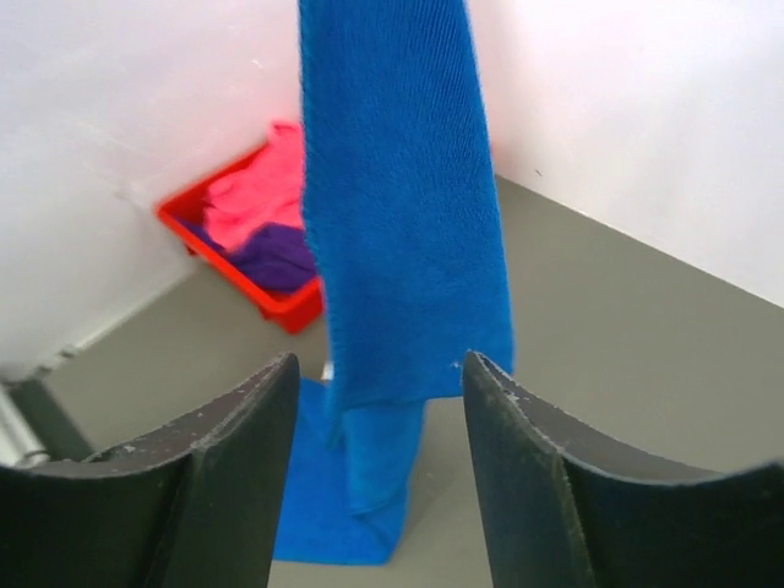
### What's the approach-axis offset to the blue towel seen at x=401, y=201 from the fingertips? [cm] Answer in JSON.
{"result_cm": 6.5}

